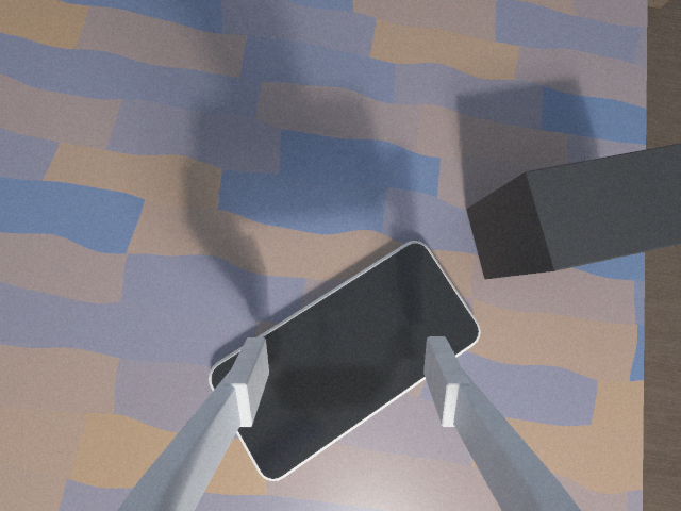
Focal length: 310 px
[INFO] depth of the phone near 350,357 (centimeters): 19
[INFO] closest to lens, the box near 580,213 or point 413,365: box near 580,213
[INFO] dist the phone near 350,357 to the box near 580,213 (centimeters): 14
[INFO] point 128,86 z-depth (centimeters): 21
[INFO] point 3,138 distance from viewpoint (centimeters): 21
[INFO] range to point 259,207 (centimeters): 21
